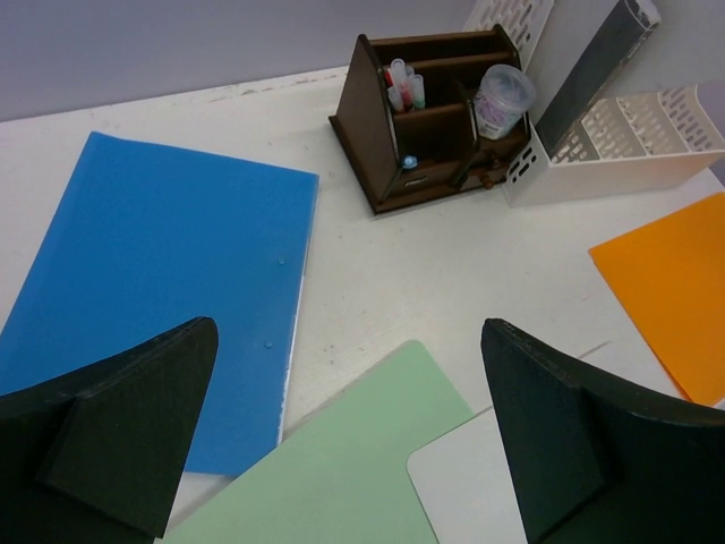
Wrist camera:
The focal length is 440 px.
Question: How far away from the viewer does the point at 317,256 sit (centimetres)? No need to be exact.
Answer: approx. 48 centimetres

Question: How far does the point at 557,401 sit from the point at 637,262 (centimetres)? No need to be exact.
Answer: approx. 60 centimetres

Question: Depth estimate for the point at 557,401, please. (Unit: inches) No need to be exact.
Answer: approx. 4 inches

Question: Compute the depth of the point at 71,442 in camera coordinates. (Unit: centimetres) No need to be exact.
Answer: approx. 8 centimetres

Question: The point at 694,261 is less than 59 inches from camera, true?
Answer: yes

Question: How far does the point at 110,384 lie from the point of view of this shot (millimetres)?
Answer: approx. 89 millimetres

